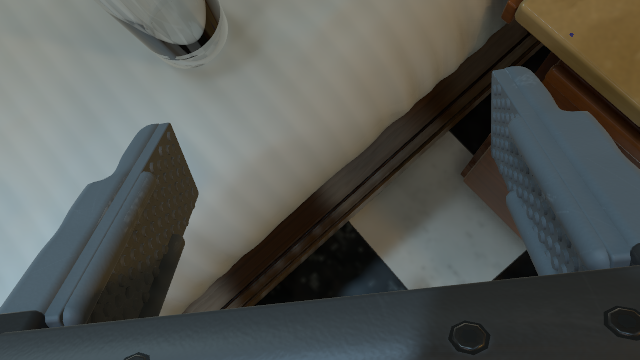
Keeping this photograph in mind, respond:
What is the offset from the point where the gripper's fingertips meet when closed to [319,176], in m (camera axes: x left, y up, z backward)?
(0.004, -0.011, -0.237)

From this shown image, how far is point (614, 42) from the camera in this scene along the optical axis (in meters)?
0.327

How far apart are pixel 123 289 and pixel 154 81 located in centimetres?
27.1

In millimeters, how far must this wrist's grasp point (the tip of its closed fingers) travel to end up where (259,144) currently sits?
200

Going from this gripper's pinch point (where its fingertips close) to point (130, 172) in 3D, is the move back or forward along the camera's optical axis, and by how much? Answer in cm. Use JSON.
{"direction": "back", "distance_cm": 2.3}

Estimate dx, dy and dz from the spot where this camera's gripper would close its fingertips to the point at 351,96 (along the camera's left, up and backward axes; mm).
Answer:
(-19, 47, -206)

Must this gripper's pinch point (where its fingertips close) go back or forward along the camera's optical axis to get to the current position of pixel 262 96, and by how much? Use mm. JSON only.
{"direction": "forward", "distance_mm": 192}

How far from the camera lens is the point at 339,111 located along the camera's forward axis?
359 mm

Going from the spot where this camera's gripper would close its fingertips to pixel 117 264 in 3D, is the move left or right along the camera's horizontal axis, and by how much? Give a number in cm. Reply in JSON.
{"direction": "left", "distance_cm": 4.9}

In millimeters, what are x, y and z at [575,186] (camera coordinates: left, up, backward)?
(-48, -1, -93)

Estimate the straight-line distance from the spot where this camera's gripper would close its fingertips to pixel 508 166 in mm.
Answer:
52

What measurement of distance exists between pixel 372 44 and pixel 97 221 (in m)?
0.278

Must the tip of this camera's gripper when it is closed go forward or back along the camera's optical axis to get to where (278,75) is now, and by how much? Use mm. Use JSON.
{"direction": "forward", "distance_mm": 193}

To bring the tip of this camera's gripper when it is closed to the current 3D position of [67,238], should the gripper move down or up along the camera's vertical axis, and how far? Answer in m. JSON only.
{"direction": "down", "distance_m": 0.026}

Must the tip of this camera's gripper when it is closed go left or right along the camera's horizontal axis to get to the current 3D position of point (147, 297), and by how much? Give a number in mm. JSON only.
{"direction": "left", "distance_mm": 46}

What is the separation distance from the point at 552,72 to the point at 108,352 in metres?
0.377

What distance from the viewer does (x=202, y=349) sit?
6.5 cm

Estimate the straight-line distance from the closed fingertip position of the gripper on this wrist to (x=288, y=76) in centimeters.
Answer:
20.4

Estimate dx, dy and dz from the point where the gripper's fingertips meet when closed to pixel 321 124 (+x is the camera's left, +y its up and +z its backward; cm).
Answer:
(0.3, 2.7, -20.3)

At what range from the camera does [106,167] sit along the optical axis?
345 mm
